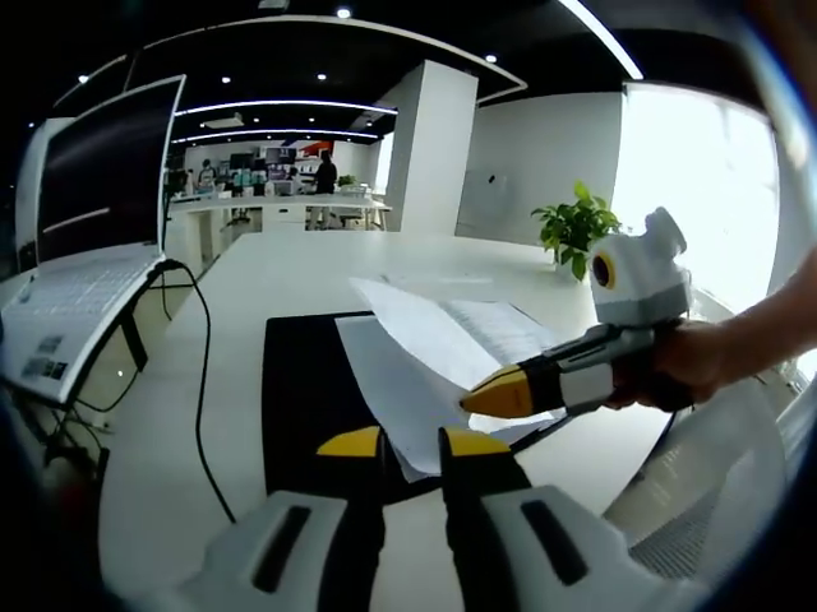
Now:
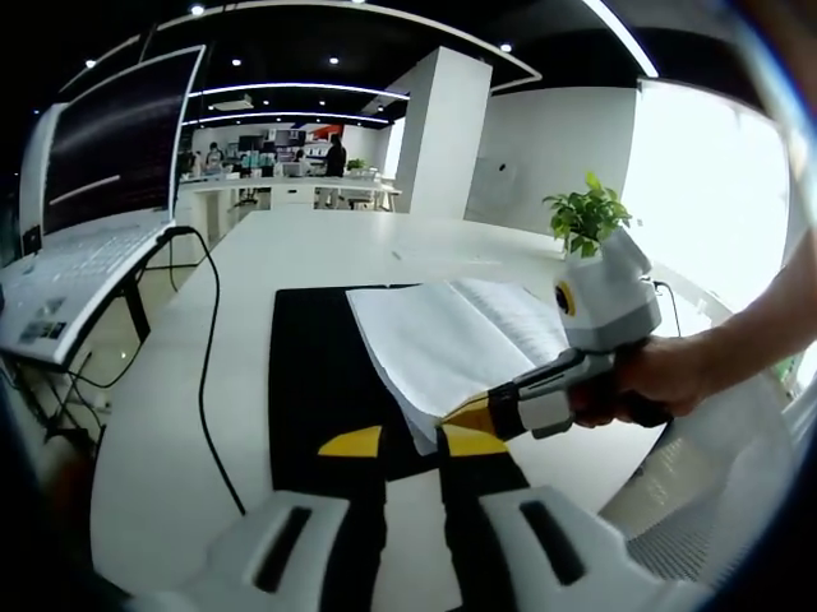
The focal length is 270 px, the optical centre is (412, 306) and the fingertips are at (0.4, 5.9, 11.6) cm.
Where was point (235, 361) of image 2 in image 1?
[229, 394]
